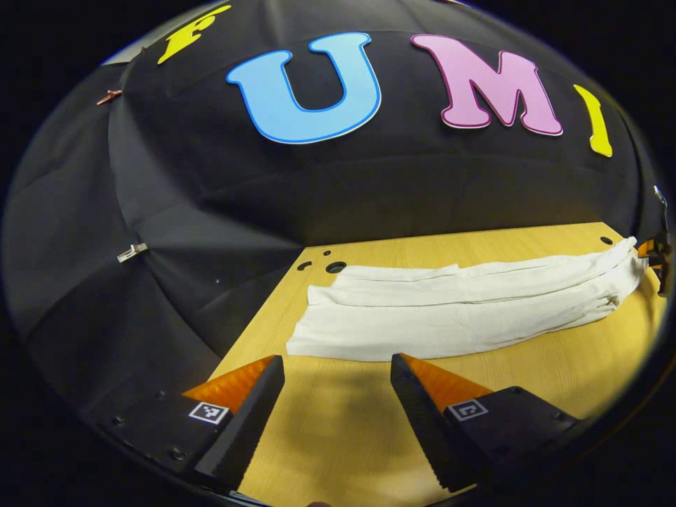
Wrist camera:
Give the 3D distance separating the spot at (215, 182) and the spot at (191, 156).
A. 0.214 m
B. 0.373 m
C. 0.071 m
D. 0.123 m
D
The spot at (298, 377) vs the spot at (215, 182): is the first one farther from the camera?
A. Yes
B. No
B
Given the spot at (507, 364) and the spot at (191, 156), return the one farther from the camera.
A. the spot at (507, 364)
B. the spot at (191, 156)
B
